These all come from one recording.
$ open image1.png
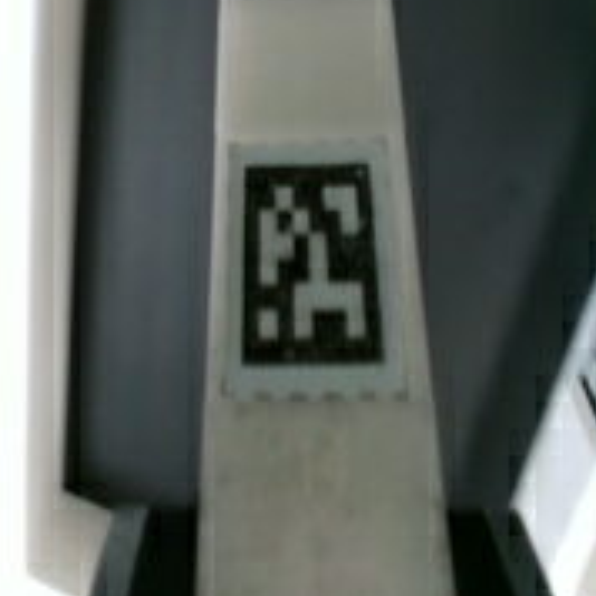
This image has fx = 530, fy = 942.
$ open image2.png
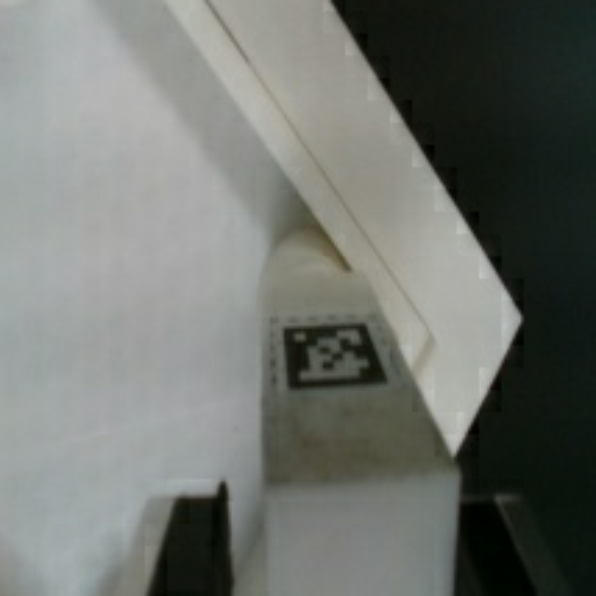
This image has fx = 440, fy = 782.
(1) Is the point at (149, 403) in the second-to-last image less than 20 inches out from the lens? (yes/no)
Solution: Yes.
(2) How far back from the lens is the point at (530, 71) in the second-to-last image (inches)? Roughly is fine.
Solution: 7 inches.
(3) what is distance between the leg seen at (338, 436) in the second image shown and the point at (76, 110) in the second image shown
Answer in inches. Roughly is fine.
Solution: They're about 4 inches apart.
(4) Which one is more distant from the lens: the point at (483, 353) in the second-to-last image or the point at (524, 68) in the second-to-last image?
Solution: The point at (483, 353) in the second-to-last image is further away.
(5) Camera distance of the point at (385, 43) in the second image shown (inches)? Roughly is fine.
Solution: Its depth is about 6 inches.
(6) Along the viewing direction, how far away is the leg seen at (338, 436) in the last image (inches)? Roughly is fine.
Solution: It's roughly 3 inches from the lens.
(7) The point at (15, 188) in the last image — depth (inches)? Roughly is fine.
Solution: Maybe 6 inches.
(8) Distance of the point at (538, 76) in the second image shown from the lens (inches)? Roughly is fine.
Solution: 6 inches or so.
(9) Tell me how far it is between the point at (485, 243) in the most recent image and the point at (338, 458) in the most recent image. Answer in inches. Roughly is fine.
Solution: Just about 5 inches.
